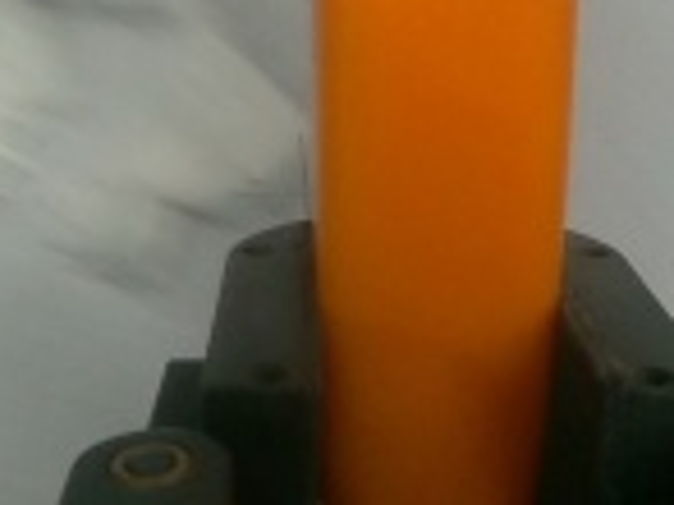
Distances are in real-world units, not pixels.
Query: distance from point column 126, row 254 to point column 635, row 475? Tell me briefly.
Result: The distance is about 127 mm.
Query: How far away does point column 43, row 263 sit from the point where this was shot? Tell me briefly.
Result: It's roughly 187 mm from the lens.
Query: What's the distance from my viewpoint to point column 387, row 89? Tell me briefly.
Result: It's roughly 82 mm from the lens.
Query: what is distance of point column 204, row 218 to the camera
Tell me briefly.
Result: It's roughly 186 mm from the lens.
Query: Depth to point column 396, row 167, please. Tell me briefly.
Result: Estimated at 83 mm.
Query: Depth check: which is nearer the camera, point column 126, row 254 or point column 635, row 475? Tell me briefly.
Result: Point column 635, row 475 is in front.
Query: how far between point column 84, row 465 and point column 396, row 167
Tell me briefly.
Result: They're about 34 mm apart.
